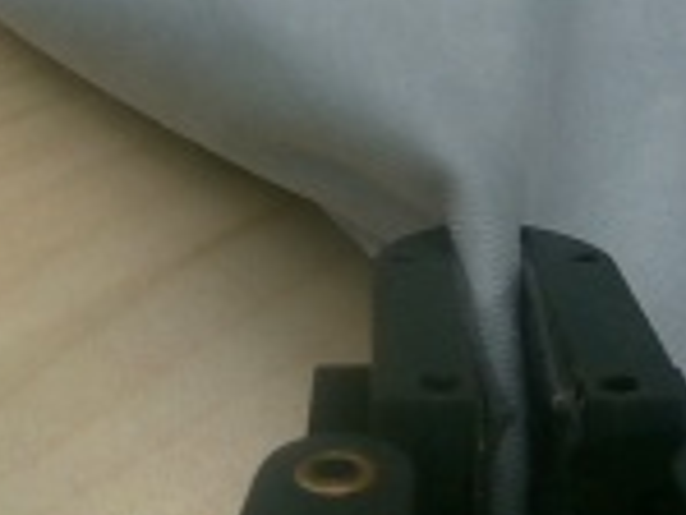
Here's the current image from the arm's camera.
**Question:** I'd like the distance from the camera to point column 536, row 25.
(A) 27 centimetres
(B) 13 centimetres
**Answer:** B

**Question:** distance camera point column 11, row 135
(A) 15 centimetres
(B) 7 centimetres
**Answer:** A

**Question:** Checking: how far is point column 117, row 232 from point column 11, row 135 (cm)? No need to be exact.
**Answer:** 2 centimetres

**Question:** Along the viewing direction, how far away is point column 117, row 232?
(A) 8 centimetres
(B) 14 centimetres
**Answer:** B

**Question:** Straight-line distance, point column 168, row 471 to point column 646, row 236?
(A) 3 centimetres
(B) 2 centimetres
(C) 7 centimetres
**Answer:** C

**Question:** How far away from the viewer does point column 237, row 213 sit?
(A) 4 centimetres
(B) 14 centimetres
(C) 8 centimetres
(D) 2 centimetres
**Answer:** B

